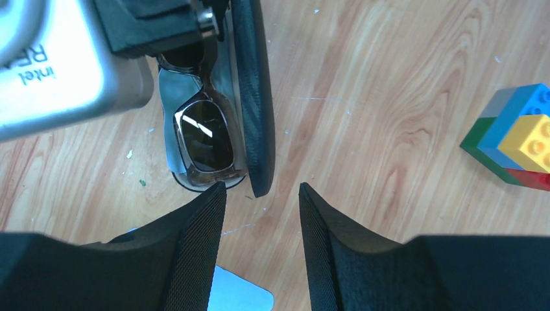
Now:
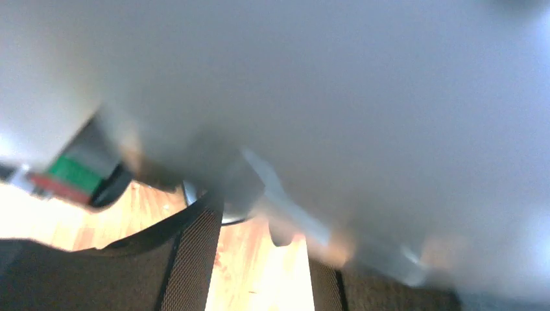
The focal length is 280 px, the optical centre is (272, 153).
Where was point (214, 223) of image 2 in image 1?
on the gripper
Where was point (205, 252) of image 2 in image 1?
on the gripper
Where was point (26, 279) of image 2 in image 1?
on the gripper
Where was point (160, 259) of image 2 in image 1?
on the gripper
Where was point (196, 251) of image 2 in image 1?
on the gripper
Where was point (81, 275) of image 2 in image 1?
on the gripper
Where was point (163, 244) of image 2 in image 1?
on the gripper
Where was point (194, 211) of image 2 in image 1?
on the gripper
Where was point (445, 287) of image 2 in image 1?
on the gripper
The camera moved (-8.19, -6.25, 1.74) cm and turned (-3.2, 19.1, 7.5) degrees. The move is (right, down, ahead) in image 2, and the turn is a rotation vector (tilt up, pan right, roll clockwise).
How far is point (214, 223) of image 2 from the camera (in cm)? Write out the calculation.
Same point in image 1: it moves with the camera, so can't triangulate
Depth by eye ≈ 11.3 cm
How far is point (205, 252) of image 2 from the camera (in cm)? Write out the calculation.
Same point in image 1: it moves with the camera, so can't triangulate
Depth by eye ≈ 10.1 cm
